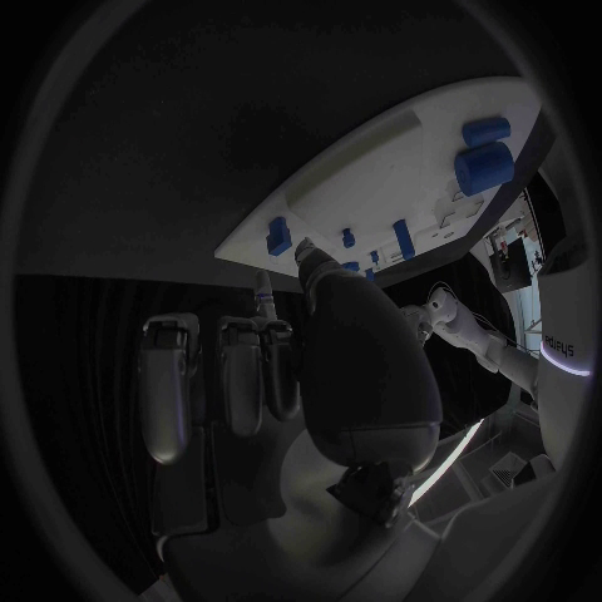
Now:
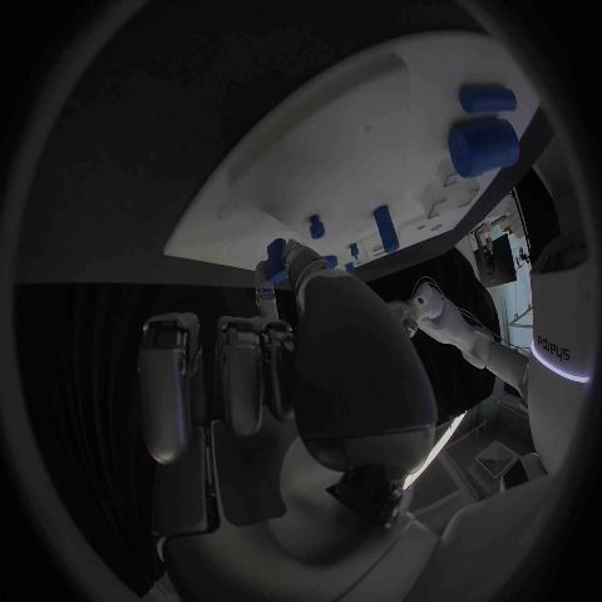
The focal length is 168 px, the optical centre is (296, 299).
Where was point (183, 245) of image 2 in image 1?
[234, 250]
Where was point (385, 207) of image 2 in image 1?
[403, 220]
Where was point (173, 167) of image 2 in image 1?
[239, 185]
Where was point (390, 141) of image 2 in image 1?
[407, 173]
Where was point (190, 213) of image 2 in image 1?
[246, 223]
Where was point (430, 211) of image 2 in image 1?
[442, 222]
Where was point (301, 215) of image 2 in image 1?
[336, 228]
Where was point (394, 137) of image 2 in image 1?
[410, 171]
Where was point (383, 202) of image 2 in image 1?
[401, 217]
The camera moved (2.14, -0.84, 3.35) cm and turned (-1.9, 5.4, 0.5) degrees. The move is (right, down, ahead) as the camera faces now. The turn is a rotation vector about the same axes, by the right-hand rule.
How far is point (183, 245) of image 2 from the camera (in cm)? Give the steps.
Same point in image 1: (234, 250)
Lens distortion: too large to triangulate
Depth ≈ 14.1 cm
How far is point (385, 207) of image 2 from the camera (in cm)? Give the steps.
Same point in image 1: (403, 220)
Lens distortion: too large to triangulate
Depth ≈ 14.3 cm
